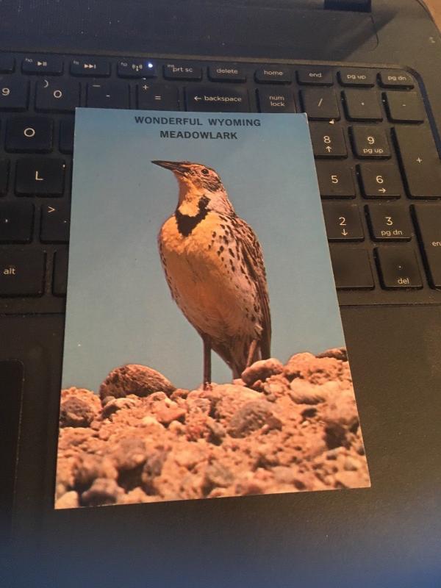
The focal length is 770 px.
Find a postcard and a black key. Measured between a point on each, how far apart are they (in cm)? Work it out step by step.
Postcard: at (201, 314), depth ~ 26.3 cm
Black key: at (217, 99), depth ~ 29.7 cm
Gap in the image plane ~ 8.2 cm
Depth gap = 29.7 - 26.3 = 3.4 cm
Straight-line distance = sqrt(gap in the image plane**2 + depth gap**2) = sqrt(8.2**2 + 3.4**2) = 8.9 cm
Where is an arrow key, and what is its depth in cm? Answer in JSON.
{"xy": [380, 181], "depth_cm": 28.4}
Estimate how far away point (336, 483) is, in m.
0.24
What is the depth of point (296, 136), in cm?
29.3
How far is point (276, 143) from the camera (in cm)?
29.2
